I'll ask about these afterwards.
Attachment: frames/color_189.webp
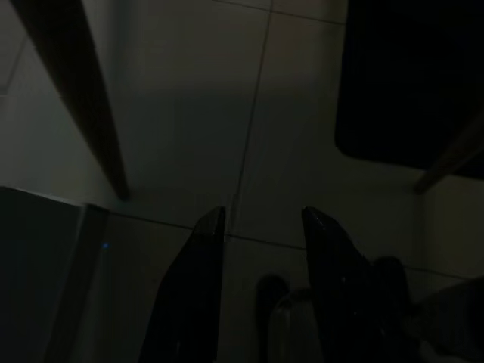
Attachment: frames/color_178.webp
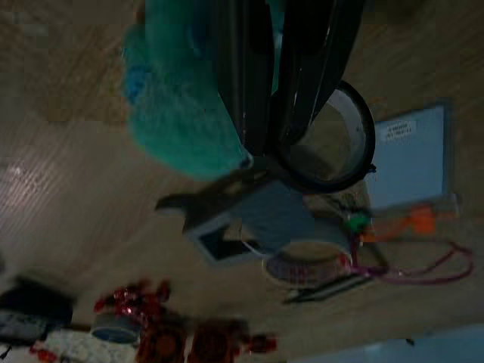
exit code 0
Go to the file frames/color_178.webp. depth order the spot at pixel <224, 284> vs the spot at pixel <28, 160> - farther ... the spot at pixel <224, 284>
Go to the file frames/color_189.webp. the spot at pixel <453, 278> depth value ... 66.1cm
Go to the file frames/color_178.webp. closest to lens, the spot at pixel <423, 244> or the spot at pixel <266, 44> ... the spot at pixel <266, 44>
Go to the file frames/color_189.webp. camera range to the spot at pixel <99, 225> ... 62.6cm
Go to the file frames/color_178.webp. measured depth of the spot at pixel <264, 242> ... 25.7cm
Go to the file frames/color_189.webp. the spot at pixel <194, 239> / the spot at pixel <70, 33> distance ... 25.0cm
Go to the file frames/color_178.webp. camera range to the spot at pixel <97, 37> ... 17.1cm
